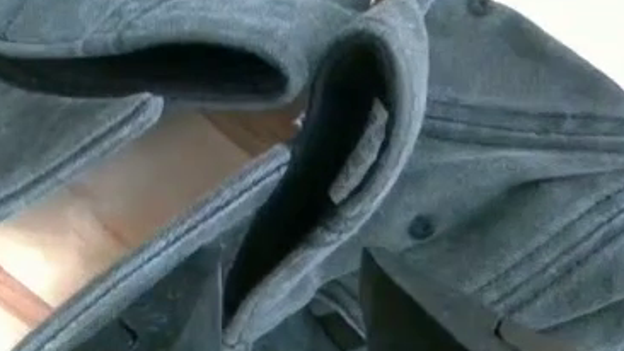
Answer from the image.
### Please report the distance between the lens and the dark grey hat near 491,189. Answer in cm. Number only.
16.6

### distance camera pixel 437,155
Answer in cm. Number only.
16.1

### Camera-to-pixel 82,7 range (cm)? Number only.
12.6

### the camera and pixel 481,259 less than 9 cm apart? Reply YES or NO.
NO.

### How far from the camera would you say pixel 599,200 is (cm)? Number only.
16.6

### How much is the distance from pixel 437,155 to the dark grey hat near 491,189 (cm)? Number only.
2.0

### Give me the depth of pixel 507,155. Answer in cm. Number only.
16.2

